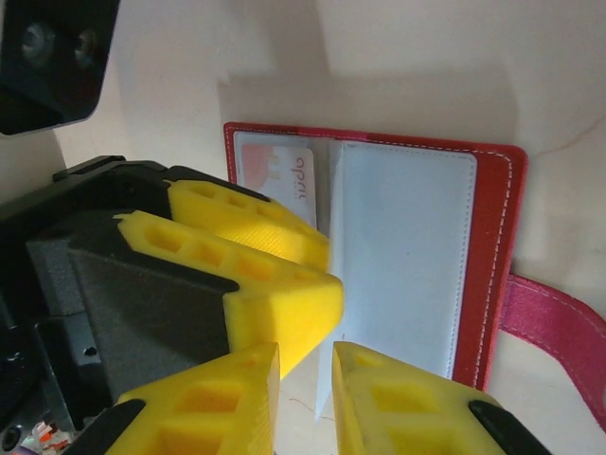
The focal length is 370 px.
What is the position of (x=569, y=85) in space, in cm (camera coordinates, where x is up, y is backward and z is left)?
(3.7, -9.6, -7.0)

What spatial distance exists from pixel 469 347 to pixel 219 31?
0.197m

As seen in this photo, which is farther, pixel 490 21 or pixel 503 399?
pixel 503 399

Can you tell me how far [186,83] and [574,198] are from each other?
227 mm

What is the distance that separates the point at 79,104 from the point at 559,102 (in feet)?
0.443

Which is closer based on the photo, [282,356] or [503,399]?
[282,356]

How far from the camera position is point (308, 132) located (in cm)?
16.9

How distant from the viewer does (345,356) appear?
3.17 inches

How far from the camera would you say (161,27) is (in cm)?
25.2

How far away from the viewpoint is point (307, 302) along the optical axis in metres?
0.098

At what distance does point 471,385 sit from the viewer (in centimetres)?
13.4

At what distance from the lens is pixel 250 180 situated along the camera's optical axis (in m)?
0.202

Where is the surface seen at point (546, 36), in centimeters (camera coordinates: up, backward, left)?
(5.0, -9.7, -6.5)

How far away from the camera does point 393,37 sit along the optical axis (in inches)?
5.07

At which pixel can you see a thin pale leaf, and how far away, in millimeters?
[405, 246], 137 millimeters

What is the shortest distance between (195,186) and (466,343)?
110mm

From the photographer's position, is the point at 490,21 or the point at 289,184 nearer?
the point at 490,21

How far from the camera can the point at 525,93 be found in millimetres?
104
